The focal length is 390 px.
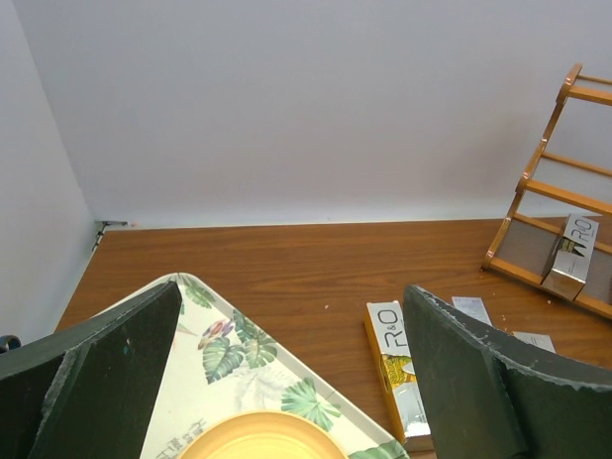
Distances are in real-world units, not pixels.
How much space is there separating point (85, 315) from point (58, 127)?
0.313 meters

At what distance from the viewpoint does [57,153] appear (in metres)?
0.631

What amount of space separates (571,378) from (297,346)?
0.491 meters

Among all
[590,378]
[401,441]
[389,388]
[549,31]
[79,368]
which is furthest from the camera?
[549,31]

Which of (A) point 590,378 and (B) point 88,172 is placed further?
(B) point 88,172

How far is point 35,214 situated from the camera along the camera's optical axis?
0.567 m

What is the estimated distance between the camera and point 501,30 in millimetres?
594

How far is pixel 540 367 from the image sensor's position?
0.072 metres

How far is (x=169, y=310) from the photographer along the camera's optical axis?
0.139 meters

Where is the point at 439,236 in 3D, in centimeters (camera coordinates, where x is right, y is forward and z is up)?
(25.4, 73.1, -1.3)

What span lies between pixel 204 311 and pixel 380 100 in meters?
0.443

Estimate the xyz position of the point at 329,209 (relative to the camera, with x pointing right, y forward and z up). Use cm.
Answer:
(4.7, 77.8, 4.0)

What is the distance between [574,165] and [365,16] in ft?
1.396

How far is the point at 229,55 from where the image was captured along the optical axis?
1.929 feet

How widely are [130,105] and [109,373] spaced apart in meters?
0.622

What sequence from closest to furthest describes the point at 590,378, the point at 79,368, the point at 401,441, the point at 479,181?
the point at 590,378
the point at 79,368
the point at 401,441
the point at 479,181

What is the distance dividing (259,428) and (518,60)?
0.669 metres

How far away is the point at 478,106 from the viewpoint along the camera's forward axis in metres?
0.669

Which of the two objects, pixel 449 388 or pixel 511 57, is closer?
pixel 449 388

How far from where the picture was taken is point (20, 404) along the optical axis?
0.220 ft

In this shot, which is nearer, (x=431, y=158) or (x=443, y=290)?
(x=443, y=290)

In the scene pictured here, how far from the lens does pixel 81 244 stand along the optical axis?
69.8cm

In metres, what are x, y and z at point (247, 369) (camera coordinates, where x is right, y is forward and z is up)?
(-0.075, 0.494, -0.179)
